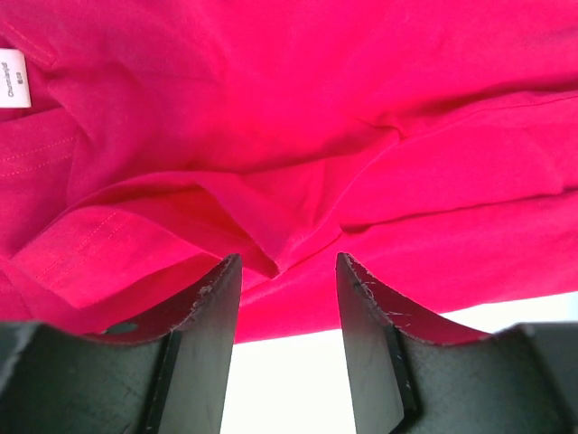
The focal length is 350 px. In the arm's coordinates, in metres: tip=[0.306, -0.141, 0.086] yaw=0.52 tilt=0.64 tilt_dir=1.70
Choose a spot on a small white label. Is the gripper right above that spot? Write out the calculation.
Small white label: pixel (13, 77)
Going straight down, the gripper lands at: (279, 249)
Gap right in the picture ~ -0.110 m
Gap up in the picture ~ 0.077 m
Picture right, in the arm's axes = (cos(yaw), sin(yaw)) = (cos(0.52), sin(0.52)) = (0.868, 0.497)
Picture up, in the arm's axes = (-sin(yaw), cos(yaw)) = (-0.497, 0.868)
Move = gap right * picture right + gap up * picture up = -0.110 * (0.868, 0.497) + 0.077 * (-0.497, 0.868) = (-0.134, 0.012) m
Goal = tip + move = (0.306, -0.141) + (-0.134, 0.012) = (0.172, -0.129) m
Distance to move = sqrt((-0.134)**2 + 0.012**2) = 0.135 m
Lined up (within 0.02 m)? 0.135 >= 0.02, so no
